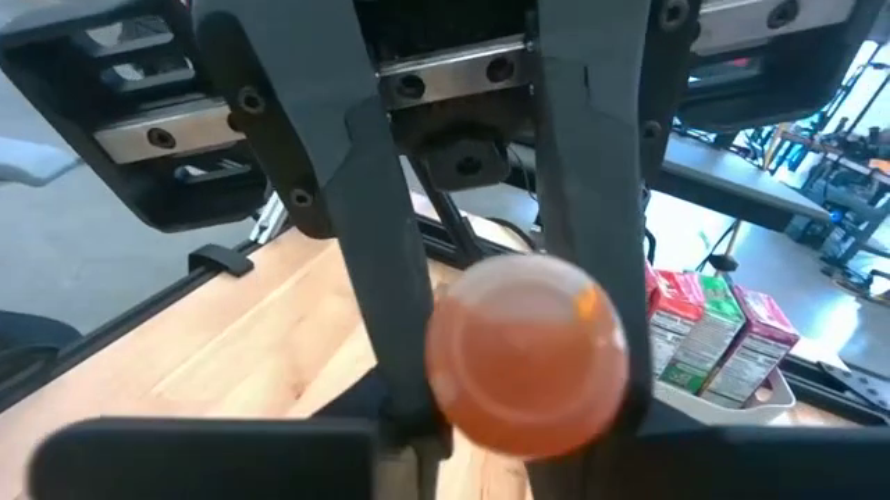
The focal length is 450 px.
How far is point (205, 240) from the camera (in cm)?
50.1
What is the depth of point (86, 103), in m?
0.104
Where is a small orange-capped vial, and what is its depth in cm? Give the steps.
Pixel: (511, 311)
Edge pixels: (527, 256), (527, 459)
Span in pixels = 459 − 256 = 203 px
Physical span ≈ 2.6 cm
Distance = focal length × physical span / span in pixels = 450 × 2.6 / 203 = 5.8 cm
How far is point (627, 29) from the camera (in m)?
0.070
